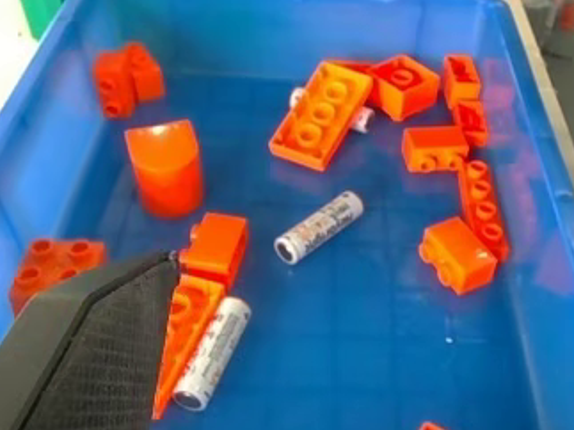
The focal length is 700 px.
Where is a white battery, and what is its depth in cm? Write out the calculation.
Pixel: (196, 388)
Edge pixels: (184, 408), (240, 301)
Apparent size = √((240 - 184)² + (408 - 301)²) = 121 px
Actual size ≈ 4.5 cm
Depth = focal length × actual size / apparent size = 700 × 4.5 / 121 = 26.0 cm
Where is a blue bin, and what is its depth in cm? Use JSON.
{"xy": [358, 352], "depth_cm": 27.7}
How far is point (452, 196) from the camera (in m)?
0.344
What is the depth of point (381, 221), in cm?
33.0
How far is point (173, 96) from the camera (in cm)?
38.7
